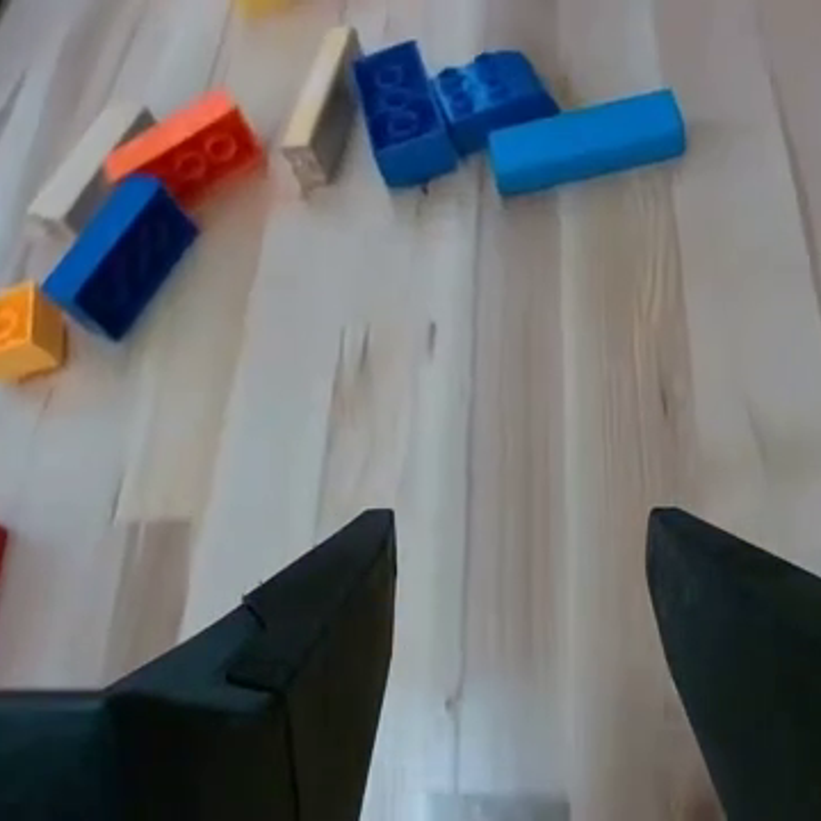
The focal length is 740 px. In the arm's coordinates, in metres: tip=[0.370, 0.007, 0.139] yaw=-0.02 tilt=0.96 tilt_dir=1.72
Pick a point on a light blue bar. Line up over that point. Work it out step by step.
Light blue bar: at (584, 140)
Going straight down, the gripper lands at: (591, 724)
Error right in the picture ≈ 0.022 m
Error up in the picture ≈ 0.209 m
Picture right, in the arm's axes = (cos(yaw), sin(yaw)) = (cos(-0.02), sin(-0.02)) = (1.000, -0.020)
Picture up, in the arm's axes = (-sin(yaw), cos(yaw)) = (0.020, 1.000)
Move = error right * picture right + error up * picture up = 0.022 * (1.000, -0.020) + 0.209 * (0.020, 1.000) = (0.026, 0.209) m
New position = tip + move = (0.370, 0.007) + (0.026, 0.209) = (0.396, 0.216) m
Distance to move = sqrt(0.026^2 + 0.209^2) = 0.211 m
Lined up already (within 0.02 m)? 0.211 >= 0.02, so no
